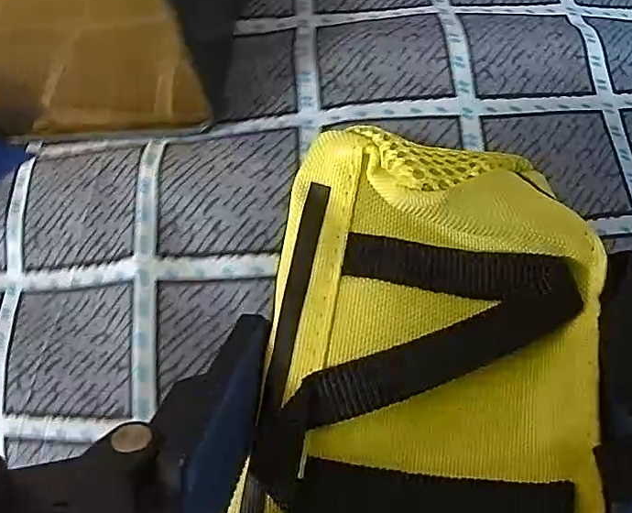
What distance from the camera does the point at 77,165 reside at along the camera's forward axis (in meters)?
0.146

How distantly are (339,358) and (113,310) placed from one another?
6.0cm

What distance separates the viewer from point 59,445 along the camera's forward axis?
120mm

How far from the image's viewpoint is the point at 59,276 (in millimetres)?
136

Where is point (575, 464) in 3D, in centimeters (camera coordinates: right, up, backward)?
(4.5, -4.0, -9.1)

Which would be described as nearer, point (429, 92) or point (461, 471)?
point (461, 471)

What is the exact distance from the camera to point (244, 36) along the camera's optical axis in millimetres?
157

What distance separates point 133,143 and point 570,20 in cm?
13.7

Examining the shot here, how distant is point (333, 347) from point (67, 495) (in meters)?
0.056

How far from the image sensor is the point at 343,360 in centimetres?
10.4

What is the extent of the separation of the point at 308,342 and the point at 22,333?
7.8 cm

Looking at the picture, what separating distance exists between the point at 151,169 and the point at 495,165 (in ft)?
0.286

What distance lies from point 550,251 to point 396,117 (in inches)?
2.35

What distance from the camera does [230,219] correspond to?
0.137m

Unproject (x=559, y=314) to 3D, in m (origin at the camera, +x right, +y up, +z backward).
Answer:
(0.045, -0.012, -0.099)

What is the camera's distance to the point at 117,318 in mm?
131

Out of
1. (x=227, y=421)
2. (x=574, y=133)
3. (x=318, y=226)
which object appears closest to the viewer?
(x=227, y=421)

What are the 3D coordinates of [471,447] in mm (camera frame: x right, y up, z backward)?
(27, -35, -95)

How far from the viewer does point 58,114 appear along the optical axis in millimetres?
142

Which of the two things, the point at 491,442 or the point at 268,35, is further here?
the point at 268,35

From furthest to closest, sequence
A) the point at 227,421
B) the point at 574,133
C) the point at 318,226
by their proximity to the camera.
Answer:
the point at 574,133 > the point at 318,226 > the point at 227,421

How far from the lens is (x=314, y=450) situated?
0.099 metres
